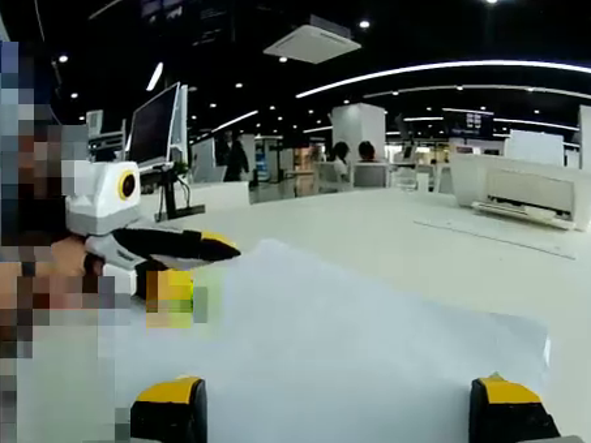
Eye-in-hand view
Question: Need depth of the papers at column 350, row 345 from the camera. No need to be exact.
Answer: 0.14 metres

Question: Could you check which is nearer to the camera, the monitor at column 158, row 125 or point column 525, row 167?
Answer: point column 525, row 167

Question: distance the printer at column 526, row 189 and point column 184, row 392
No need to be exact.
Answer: 0.76 metres

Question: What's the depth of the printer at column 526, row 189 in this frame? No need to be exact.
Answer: 0.50 metres

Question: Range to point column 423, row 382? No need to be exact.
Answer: 0.10 metres

